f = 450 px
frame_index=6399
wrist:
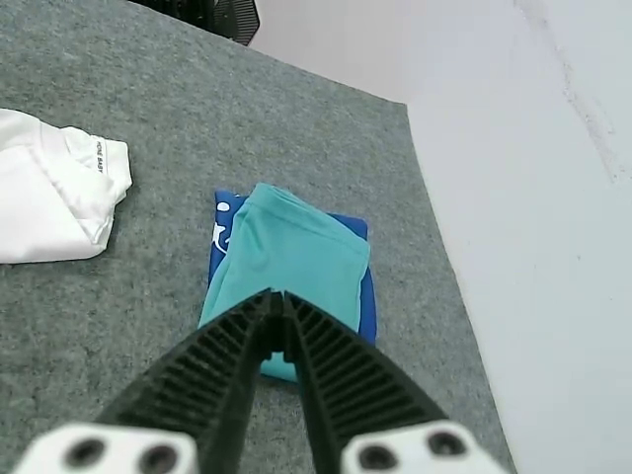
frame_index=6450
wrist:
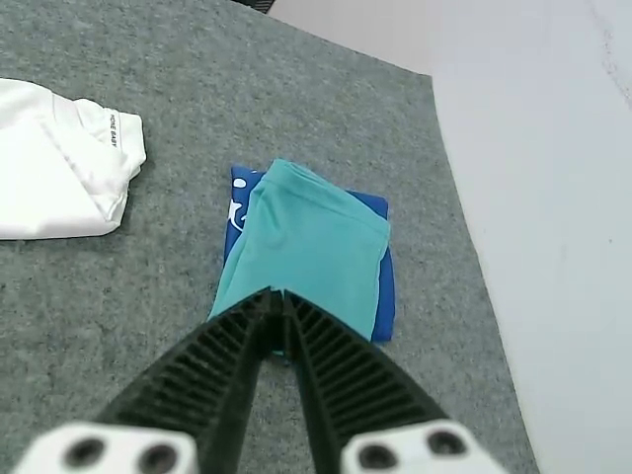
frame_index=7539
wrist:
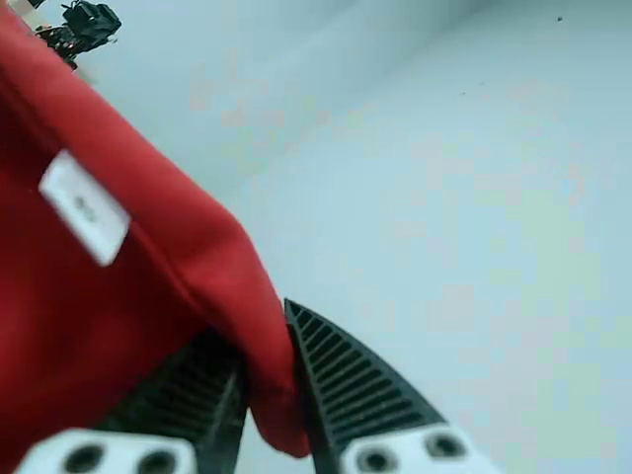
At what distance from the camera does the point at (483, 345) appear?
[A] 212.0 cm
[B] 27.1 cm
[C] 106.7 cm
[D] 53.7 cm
D

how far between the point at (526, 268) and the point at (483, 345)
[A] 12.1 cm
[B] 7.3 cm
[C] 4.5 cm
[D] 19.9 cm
A

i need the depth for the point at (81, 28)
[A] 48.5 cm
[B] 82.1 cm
B

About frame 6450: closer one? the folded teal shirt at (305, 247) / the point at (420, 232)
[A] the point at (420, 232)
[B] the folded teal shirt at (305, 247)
B

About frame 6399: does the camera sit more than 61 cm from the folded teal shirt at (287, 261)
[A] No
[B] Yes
A

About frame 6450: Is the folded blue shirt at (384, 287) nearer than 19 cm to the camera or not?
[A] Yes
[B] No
B

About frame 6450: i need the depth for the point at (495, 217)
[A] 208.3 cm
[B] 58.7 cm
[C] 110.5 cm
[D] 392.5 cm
B

